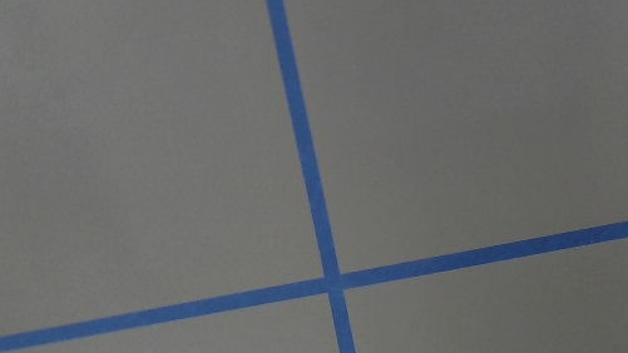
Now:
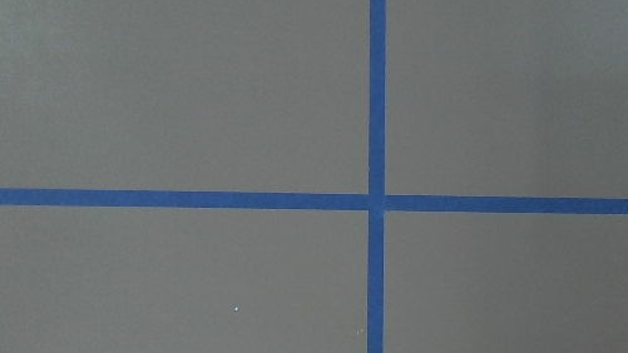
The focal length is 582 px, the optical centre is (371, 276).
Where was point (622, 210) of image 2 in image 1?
[587, 241]
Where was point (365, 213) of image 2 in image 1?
[325, 296]
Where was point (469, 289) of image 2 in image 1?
[442, 350]
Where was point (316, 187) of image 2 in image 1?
[272, 280]
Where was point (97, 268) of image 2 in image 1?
out of view
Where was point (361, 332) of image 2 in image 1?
out of view
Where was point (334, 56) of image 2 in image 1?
[262, 149]
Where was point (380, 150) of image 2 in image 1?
[327, 232]
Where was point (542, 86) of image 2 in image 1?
[479, 131]
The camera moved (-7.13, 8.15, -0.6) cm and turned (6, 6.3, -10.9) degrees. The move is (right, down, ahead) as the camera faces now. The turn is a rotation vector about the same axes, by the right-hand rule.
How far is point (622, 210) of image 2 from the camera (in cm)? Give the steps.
Same point in image 1: (587, 241)
Lens distortion: small
Corrected for the turn = (587, 241) rotated by (-6, -6.3, 10.9) degrees = (514, 336)
Parallax in y = 336 − 210 = 126 px
Pixels from centre = 336 − 276 = 60 px
Depth = (focal length × move down − pixels from centre × move ahead) / parallax = (582 × 8.15 − 60 × (-0.6)) / 126 = (4743.3 − (-36)) / 126 = 4779.3 / 126 = 37.9 cm
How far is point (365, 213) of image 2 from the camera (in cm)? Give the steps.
Same point in image 1: (325, 296)
Lens distortion: small
Corrected for the turn = (325, 296) rotated by (-6, -6.3, 10.9) degrees = (251, 342)
Parallax in y = 342 − 213 = 129 px
Pixels from centre = 342 − 276 = 66 px
Depth = (focal length × move down − pixels from centre × move ahead) / parallax = (582 × 8.15 − 66 × (-0.6)) / 129 = (4743.3 − (-39.6)) / 129 = 4782.9 / 129 = 37.1 cm
